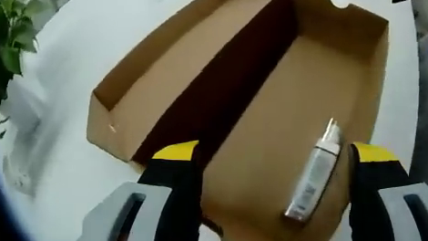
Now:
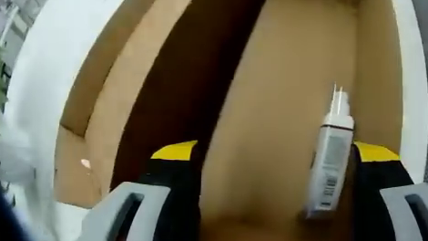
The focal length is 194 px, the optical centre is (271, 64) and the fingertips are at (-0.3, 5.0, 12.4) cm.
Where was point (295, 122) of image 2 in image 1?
[294, 141]
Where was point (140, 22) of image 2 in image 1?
[187, 33]
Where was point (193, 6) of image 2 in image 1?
[237, 38]
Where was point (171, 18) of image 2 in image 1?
[219, 43]
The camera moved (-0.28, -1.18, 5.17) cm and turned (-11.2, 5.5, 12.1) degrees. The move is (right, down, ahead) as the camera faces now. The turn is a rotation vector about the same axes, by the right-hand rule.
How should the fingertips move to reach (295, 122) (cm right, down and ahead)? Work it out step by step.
In image 1: (294, 141)
Lens distortion: too large to triangulate
Depth by eye ≈ 17.5 cm
Right of the camera ≈ 2.3 cm
Down from the camera ≈ 5.4 cm
From the fingertips = (right, down, depth) - fingertips = (2.3, 5.4, 17.5) - (-0.3, 5.0, 12.4) = (2.6, 0.4, 5.1) cm
Would closing now pinch that exact spot? no
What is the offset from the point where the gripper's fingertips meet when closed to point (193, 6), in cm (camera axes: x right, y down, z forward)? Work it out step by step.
In image 1: (237, 38)
Lens distortion: too large to triangulate
Depth by eye ≈ 13.4 cm
Right of the camera ≈ -5.9 cm
Down from the camera ≈ -4.3 cm
From the fingertips = (right, down, depth) - fingertips = (-5.9, -4.3, 13.4) - (-0.3, 5.0, 12.4) = (-5.6, -9.3, 1.0) cm
Would closing now pinch that exact spot? no
